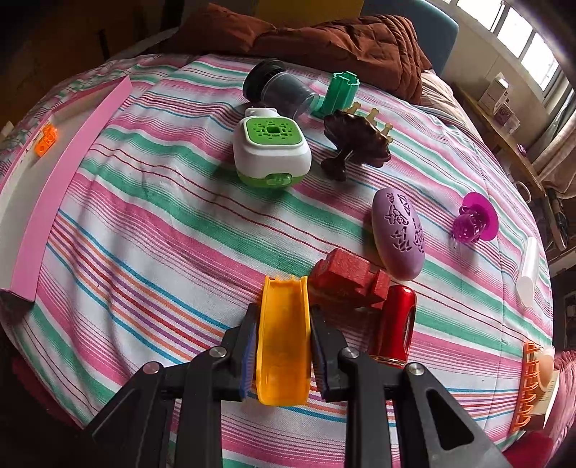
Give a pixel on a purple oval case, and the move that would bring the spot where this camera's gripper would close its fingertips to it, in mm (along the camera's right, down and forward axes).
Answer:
[398, 231], offset (77, -50, 6)

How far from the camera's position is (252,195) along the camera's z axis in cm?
15.6

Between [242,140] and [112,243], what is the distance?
11.3cm

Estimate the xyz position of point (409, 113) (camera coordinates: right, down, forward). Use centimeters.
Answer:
(20.3, -22.1, 26.2)

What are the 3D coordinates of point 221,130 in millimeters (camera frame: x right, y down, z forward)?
(-57, -112, 179)

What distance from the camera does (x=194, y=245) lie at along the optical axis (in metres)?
0.133

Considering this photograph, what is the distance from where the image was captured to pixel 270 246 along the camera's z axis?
0.467 ft

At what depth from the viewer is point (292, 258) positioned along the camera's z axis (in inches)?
5.57

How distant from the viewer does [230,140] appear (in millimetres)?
177

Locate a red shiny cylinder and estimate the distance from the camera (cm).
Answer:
(396, 324), 11.1 cm

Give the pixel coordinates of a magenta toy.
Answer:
(474, 219)

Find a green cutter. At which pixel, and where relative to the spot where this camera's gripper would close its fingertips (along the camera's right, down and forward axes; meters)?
(339,92), offset (0.056, -0.197, 0.047)

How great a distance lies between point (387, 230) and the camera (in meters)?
0.139

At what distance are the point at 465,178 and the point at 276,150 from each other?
0.963ft

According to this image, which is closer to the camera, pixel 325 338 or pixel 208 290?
pixel 325 338

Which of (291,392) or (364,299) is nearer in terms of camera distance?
(291,392)

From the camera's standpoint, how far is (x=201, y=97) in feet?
0.656

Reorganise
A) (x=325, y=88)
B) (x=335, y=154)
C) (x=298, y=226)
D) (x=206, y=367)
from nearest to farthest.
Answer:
1. (x=206, y=367)
2. (x=298, y=226)
3. (x=335, y=154)
4. (x=325, y=88)

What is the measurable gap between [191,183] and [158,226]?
4.2cm

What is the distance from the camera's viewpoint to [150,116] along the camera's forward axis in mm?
173

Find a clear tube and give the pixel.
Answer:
(527,270)

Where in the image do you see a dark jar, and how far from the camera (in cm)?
(279,90), 17.1 cm

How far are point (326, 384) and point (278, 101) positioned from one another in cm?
22.2
